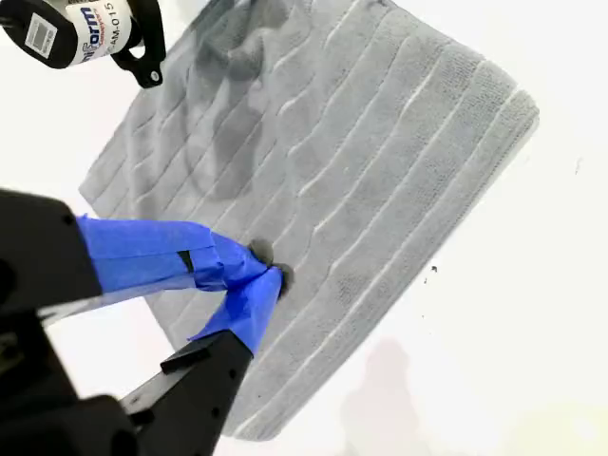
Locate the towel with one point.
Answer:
(380,161)

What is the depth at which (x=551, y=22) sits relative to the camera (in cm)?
20.3

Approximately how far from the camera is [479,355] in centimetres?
21.6

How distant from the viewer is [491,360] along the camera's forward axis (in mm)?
214

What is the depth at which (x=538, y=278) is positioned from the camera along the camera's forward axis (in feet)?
0.68

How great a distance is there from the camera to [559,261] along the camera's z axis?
0.667ft
